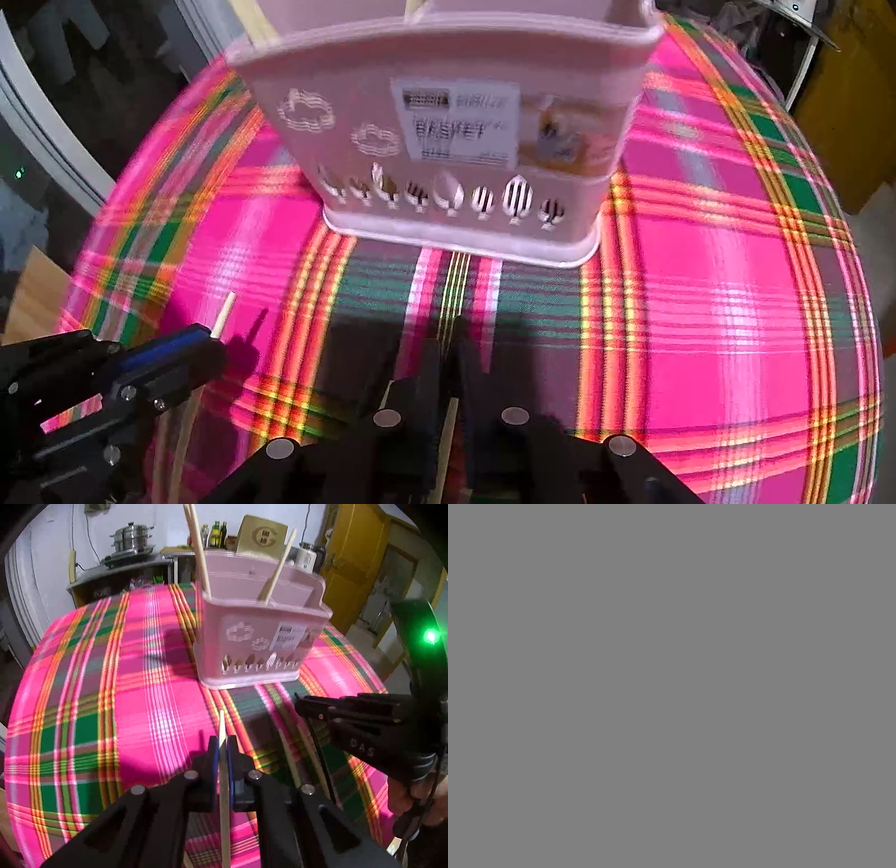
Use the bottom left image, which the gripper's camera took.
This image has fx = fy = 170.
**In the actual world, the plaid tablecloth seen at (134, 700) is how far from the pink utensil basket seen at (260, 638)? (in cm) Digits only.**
15.4

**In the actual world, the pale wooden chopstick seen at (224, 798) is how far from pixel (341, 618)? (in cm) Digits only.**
205.8

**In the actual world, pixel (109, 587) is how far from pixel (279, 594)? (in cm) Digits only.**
125.4

